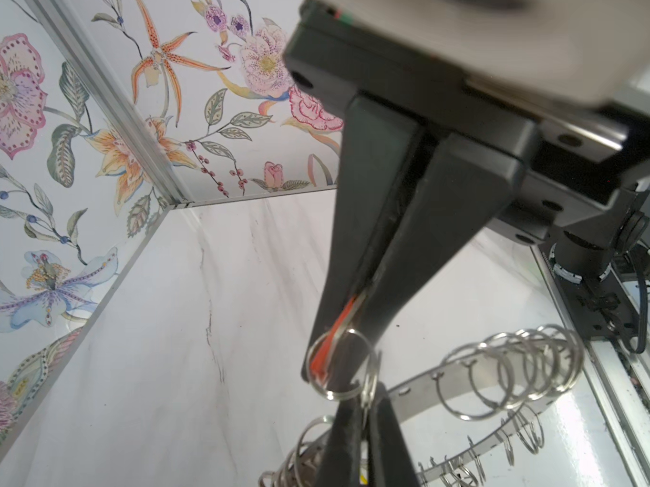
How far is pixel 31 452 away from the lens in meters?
0.472

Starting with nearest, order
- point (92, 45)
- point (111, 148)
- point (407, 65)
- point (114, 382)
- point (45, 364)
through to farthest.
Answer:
point (407, 65), point (114, 382), point (45, 364), point (92, 45), point (111, 148)

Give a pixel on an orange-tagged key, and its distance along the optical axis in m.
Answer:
(325,350), 0.094 m

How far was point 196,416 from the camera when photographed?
436 millimetres

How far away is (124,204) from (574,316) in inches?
32.55

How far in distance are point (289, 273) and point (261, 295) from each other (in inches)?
2.12

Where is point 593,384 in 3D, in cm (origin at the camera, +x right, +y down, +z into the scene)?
(29.1, 14.3, 32.3)

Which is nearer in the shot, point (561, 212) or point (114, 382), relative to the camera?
point (561, 212)

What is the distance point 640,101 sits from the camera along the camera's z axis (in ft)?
0.210

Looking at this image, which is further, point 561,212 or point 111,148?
point 111,148

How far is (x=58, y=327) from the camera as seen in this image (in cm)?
60.4

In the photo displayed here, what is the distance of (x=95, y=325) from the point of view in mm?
594

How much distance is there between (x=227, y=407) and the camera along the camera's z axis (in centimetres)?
43.0

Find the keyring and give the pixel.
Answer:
(452, 410)

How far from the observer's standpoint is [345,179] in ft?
0.280

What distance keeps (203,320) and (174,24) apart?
47.8 centimetres

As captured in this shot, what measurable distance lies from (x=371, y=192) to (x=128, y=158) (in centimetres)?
79.8

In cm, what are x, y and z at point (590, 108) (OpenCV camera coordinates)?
(6.5, -3.1, 6.9)

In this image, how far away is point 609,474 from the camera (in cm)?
27.7
